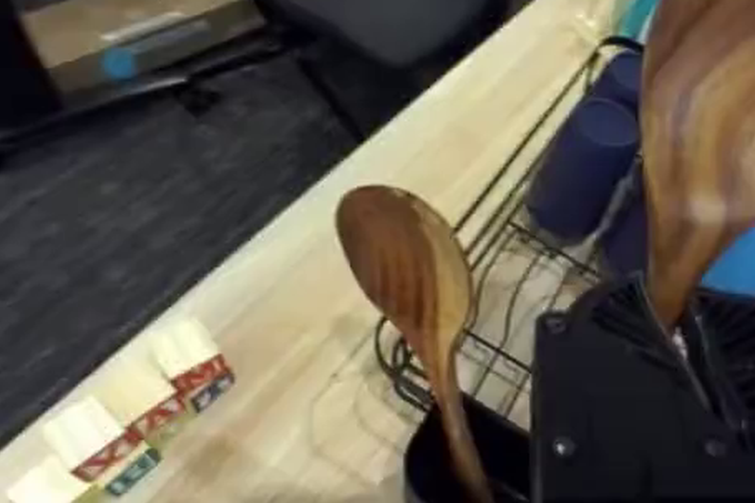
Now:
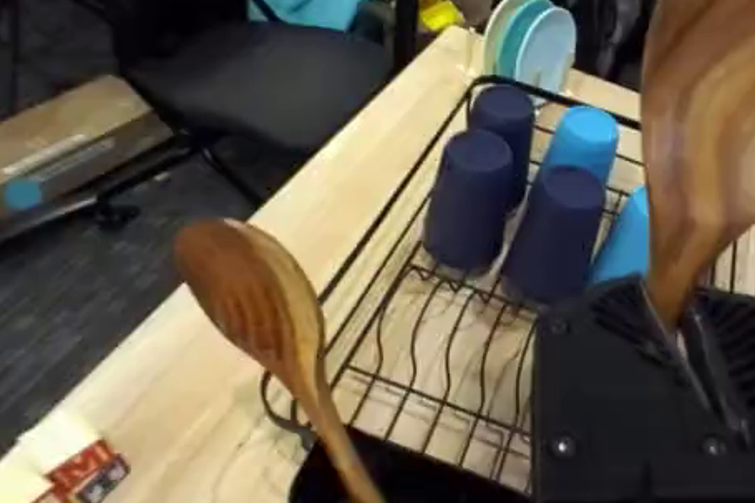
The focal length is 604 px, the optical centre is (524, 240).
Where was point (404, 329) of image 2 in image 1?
[497, 287]
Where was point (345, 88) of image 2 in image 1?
[441, 8]
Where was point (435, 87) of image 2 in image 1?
[552, 34]
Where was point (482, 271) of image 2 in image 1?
[576, 241]
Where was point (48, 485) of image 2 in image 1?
[172, 390]
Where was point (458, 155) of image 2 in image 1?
[587, 126]
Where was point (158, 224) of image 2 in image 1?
[240, 114]
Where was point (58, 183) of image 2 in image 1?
[152, 57]
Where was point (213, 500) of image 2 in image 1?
[306, 424]
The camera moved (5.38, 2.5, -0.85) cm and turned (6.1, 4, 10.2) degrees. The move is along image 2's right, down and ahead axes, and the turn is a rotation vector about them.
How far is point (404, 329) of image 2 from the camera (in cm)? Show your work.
In image 1: (497, 287)
Lens distortion: small
With the camera's turn undone = (497, 287) rotated by (-6.1, -4, -10.2) degrees = (469, 361)
Disparity in x = 469 - 404 = 65 px
Pixels from centre = 469 - 524 = -55 px
Depth = (focal length * move right - pixels from centre * move ahead) / disparity = (604 * 5.38 - (-55) * (-0.85)) / 65 = (3249.52 - 46.75) / 65 = 3202.77 / 65 = 49.3 cm
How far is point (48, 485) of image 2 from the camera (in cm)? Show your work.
In image 1: (172, 390)
Lens distortion: small
With the camera's turn undone = (172, 390) rotated by (-6.1, -4, -10.2) degrees = (139, 539)
Disparity in x = 139 - 48 = 91 px
Pixels from centre = 139 - 524 = -385 px
Depth = (focal length * move right - pixels from centre * move ahead) / disparity = (604 * 5.38 - (-385) * (-0.85)) / 91 = (3249.52 - 327.25) / 91 = 2922.27 / 91 = 32.1 cm
